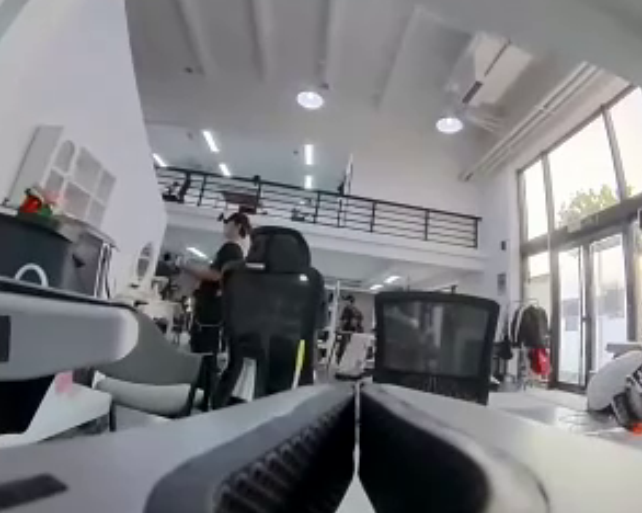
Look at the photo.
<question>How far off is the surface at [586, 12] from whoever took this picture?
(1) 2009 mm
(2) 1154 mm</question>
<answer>(2)</answer>
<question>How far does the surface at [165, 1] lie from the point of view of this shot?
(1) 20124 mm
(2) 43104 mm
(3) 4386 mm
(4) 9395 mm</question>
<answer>(3)</answer>
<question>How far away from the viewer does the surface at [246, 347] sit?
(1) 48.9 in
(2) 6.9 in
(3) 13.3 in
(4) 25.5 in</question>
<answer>(1)</answer>
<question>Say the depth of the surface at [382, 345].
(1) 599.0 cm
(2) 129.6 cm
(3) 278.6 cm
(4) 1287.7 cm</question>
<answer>(2)</answer>
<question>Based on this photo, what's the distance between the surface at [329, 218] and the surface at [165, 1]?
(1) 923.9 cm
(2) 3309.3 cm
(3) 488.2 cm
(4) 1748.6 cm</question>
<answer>(3)</answer>
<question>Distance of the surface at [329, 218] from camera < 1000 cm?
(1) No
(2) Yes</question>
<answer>(2)</answer>
